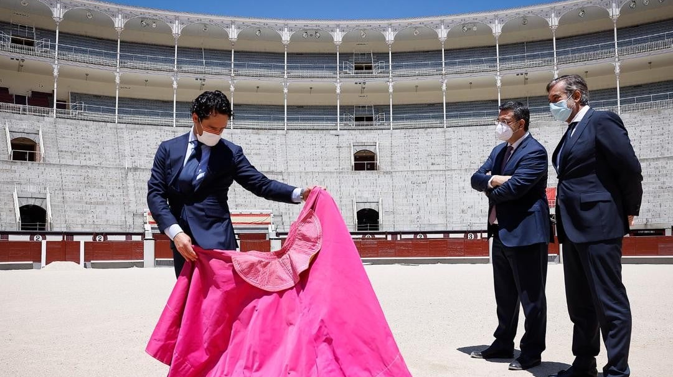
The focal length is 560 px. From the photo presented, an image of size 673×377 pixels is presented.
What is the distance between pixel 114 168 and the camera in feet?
77.7

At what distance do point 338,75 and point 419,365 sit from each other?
26.2 metres

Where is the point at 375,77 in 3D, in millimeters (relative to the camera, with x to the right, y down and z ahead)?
(2041, -5750, 29152)

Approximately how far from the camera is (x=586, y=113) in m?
3.17

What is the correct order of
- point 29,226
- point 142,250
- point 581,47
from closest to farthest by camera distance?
point 142,250
point 29,226
point 581,47

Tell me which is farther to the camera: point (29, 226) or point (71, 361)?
point (29, 226)

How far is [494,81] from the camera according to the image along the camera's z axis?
93.7ft

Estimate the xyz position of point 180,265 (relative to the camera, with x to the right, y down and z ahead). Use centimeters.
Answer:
(-80, 39, 290)

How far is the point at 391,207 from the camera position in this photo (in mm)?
24572

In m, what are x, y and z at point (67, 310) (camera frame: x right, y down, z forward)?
(-3.10, 1.41, 6.54)

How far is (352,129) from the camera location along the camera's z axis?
90.4 ft

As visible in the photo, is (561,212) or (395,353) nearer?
(395,353)

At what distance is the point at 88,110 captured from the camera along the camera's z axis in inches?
1122

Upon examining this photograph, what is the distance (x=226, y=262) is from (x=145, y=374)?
4.03 ft

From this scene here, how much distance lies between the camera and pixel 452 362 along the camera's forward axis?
356 cm

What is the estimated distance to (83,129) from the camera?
24.6 meters

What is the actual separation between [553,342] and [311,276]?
2.57 m

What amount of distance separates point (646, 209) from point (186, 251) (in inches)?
912

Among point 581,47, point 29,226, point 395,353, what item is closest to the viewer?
point 395,353

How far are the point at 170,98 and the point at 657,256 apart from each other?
944 inches

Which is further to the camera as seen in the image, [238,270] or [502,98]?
[502,98]

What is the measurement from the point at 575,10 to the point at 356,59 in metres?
11.4

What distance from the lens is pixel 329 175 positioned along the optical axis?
2530 cm
